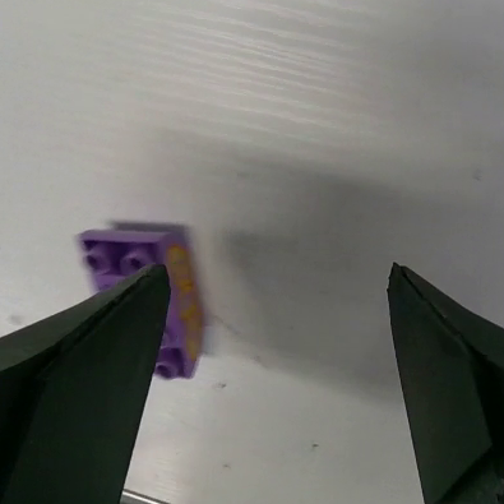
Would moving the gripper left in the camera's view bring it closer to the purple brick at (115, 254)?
yes

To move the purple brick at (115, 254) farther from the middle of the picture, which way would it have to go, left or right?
left

